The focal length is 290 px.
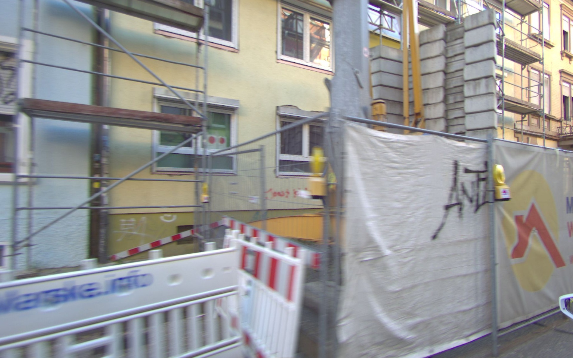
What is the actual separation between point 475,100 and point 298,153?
3884mm

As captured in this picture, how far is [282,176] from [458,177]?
16.3ft

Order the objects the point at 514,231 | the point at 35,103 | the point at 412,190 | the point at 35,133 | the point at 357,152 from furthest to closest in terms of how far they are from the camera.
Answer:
the point at 35,133 > the point at 35,103 > the point at 514,231 > the point at 412,190 > the point at 357,152

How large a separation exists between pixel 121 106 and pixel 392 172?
4.41m

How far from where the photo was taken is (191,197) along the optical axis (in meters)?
6.20

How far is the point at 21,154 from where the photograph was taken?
4.78 metres

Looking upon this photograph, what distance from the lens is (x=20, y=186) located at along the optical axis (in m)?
4.79

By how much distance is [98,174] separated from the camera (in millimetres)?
5168

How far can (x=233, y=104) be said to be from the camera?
667cm

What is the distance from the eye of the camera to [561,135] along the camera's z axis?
14.4 m

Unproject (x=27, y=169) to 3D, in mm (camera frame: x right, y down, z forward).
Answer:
(-4181, -180, 4704)

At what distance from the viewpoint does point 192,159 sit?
20.1 ft

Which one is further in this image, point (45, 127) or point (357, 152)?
point (45, 127)

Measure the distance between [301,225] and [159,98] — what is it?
148 inches

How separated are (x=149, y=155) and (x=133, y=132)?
1.62 feet

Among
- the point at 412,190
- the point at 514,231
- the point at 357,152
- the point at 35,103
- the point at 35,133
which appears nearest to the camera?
the point at 357,152

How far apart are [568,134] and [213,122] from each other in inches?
664

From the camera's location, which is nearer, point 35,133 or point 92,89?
point 35,133

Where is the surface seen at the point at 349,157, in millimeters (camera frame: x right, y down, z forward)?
(419, -159, 2030)

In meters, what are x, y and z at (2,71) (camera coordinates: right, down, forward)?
(-4.67, -1.72, 4.80)

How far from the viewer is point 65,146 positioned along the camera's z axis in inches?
198

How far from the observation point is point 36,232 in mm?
4856
